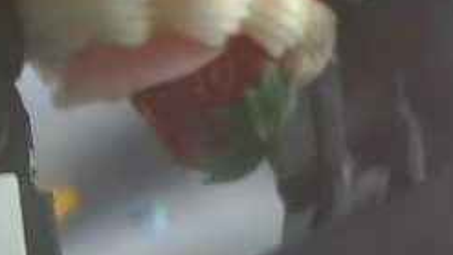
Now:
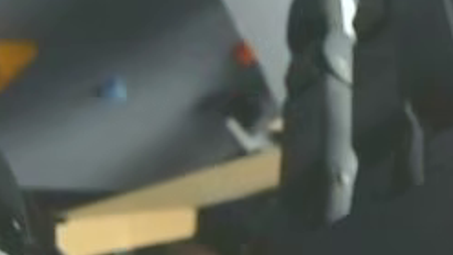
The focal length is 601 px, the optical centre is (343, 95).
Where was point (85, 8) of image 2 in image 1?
[134, 153]
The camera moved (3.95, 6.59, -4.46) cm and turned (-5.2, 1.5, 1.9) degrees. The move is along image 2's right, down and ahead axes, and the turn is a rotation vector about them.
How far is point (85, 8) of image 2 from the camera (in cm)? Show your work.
Same point in image 1: (134, 153)
Lens distortion: small
With the camera's turn undone = (134, 153) rotated by (5.2, -1.5, -1.9) degrees = (118, 106)
Parallax in y = 106 - 8 = 98 px
Pixels from centre = 106 - 95 = 11 px
Depth = (focal length × move down - pixels from centre × move ahead) / parallax = (601 × 6.59 - 11 × (-4.46)) / 98 = (3960.59 - (-49.06)) / 98 = 4009.65 / 98 = 40.9 cm
